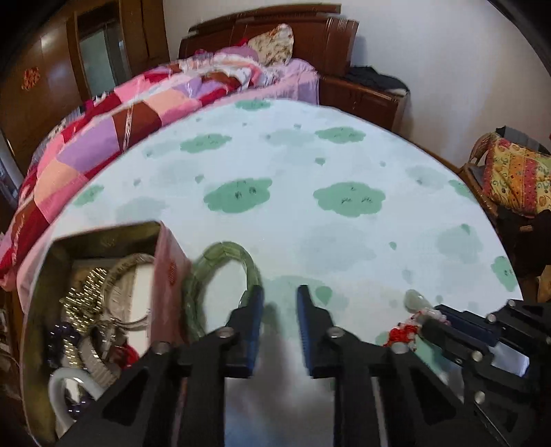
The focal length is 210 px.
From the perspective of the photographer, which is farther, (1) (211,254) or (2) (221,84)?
(2) (221,84)

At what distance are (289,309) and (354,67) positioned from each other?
5.394ft

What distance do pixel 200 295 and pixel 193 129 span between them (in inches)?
10.26

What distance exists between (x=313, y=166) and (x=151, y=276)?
0.19m

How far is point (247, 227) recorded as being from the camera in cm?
17.6

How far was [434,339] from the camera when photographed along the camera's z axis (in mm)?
101

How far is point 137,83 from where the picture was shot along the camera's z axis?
0.69 m

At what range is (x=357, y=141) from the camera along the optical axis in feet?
0.81

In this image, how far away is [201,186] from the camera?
20.7cm

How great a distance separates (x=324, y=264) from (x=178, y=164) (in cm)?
20.8

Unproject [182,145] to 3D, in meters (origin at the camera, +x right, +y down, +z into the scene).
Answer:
(-0.134, -0.129, 0.257)

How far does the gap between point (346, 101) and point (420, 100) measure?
598mm

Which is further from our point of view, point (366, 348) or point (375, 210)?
point (375, 210)

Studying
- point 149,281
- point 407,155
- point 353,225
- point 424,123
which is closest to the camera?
point 149,281

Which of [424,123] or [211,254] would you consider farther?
[424,123]

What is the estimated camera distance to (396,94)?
936 mm

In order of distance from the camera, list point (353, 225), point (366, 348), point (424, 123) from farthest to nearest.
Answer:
point (424, 123) → point (353, 225) → point (366, 348)

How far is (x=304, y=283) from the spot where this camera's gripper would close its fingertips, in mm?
25

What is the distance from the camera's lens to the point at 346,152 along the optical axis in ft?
0.77

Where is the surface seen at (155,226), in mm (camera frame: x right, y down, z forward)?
(-84, -7, 127)

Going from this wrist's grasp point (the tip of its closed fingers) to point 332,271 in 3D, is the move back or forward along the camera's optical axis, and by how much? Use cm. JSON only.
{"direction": "forward", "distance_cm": 2.0}

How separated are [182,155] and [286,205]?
0.531 feet

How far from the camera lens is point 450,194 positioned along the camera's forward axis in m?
0.19

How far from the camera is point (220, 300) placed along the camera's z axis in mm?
140

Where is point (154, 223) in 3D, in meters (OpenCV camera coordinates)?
(-0.082, -0.009, 0.125)

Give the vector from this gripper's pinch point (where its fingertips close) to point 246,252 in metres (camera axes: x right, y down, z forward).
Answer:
(-0.022, -0.024, 0.016)

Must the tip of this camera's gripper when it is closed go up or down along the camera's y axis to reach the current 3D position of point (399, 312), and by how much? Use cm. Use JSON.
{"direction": "down", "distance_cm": 1.9}
